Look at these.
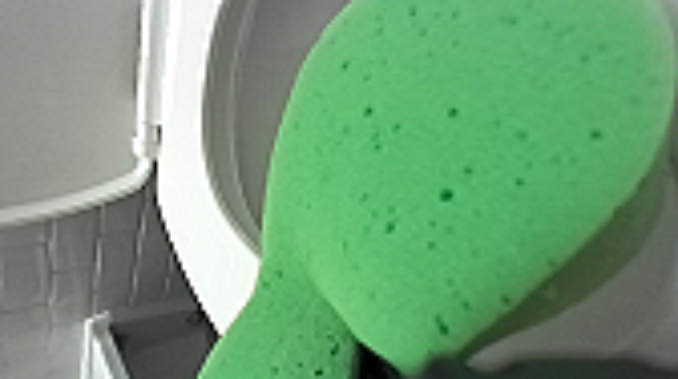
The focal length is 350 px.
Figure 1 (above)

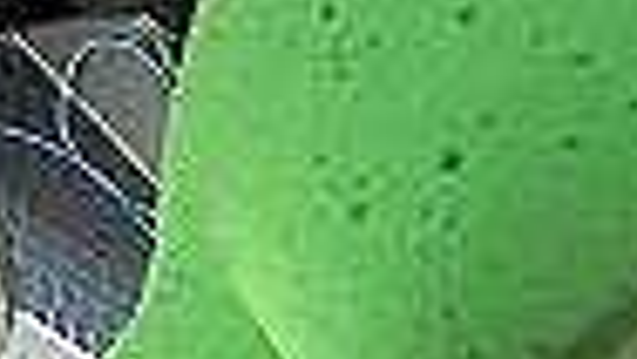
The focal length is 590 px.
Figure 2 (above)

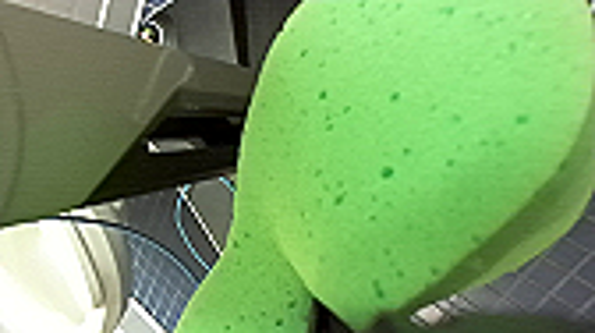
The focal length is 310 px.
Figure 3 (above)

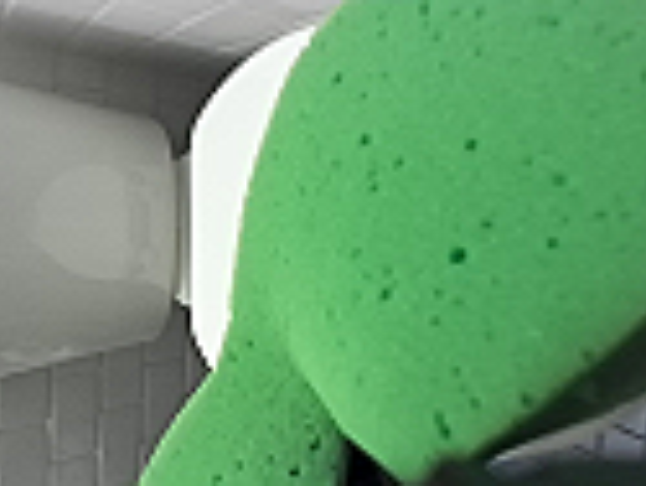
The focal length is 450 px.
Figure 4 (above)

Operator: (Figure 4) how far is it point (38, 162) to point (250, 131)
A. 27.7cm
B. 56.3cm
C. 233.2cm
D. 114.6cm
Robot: A
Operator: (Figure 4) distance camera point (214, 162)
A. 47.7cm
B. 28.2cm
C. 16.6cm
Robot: A
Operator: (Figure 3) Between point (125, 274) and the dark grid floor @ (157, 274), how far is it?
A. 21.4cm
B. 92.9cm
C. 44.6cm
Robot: C
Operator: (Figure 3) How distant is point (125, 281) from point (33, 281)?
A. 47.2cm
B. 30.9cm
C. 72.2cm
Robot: B
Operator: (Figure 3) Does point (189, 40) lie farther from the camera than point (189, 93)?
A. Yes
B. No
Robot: A
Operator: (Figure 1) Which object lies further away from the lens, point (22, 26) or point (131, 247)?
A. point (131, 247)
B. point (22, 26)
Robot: A
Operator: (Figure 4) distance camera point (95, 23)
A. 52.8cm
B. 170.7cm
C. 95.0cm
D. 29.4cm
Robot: A
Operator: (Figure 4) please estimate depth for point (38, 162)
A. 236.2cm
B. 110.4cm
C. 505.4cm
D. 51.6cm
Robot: D
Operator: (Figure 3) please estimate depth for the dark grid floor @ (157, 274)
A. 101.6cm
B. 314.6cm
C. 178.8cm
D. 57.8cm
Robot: A
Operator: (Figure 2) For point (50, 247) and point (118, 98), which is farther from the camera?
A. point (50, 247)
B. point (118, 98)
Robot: A
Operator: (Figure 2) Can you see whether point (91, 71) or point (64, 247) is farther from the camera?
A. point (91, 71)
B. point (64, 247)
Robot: B
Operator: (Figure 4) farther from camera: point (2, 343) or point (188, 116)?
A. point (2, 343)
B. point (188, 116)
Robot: B
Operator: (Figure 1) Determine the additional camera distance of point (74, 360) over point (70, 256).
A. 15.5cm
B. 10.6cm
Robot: A
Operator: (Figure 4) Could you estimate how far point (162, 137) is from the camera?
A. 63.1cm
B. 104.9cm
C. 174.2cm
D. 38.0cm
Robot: A
